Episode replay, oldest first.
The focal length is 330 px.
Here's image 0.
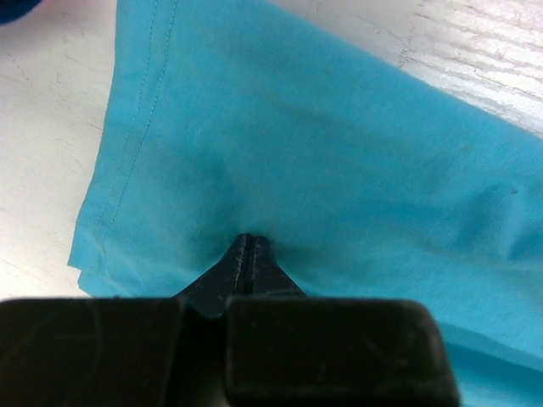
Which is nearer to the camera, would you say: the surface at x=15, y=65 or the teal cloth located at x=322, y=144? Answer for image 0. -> The teal cloth located at x=322, y=144
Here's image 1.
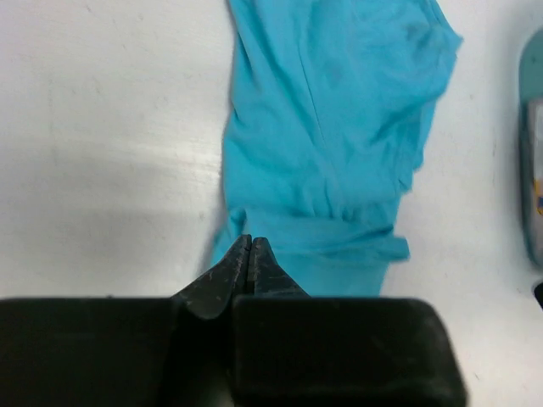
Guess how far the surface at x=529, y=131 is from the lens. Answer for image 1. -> Roughly 38.2 cm
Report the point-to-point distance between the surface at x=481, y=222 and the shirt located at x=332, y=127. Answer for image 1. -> Roughly 23.3 cm
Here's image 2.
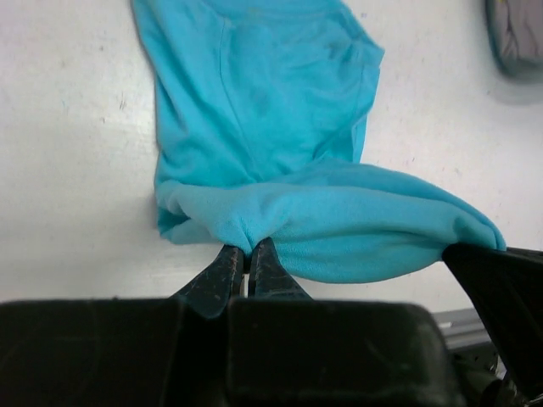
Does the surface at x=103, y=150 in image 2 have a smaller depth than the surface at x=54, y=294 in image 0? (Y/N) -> N
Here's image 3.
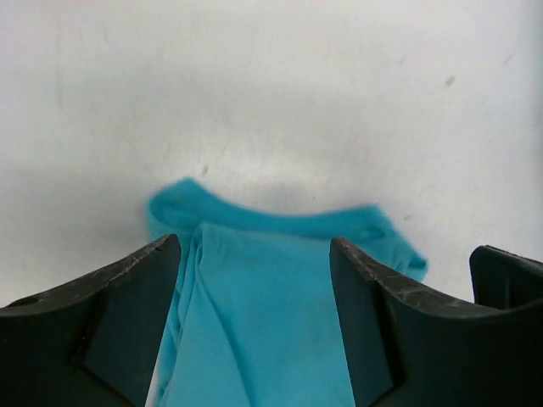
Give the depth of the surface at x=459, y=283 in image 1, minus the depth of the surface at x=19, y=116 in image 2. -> 15.0 cm
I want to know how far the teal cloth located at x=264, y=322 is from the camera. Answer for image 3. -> Roughly 25.8 cm
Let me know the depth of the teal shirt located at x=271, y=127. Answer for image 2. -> Roughly 30.5 cm
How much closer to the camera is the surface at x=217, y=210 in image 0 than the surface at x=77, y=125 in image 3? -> 10.8 cm
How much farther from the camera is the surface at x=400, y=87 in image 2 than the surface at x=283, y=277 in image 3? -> 12.4 cm
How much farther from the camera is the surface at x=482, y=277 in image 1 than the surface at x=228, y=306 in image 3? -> 14.9 cm
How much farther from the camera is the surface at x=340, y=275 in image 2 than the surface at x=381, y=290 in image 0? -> 2.5 cm
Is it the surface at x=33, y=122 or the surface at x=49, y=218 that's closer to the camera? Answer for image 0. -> The surface at x=33, y=122
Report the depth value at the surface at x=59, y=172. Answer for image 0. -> Roughly 16.9 cm
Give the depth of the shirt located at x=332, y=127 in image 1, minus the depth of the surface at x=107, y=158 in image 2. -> 4.0 cm
